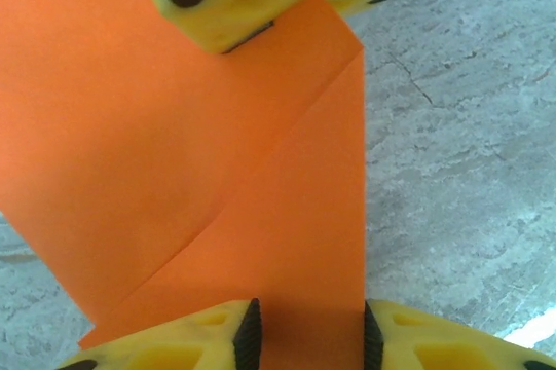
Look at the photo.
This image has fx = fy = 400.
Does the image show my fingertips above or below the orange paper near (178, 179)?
Below
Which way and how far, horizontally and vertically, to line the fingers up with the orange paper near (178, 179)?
Left by 0.031 m, up by 0.029 m
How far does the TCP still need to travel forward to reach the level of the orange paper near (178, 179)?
0.015 m
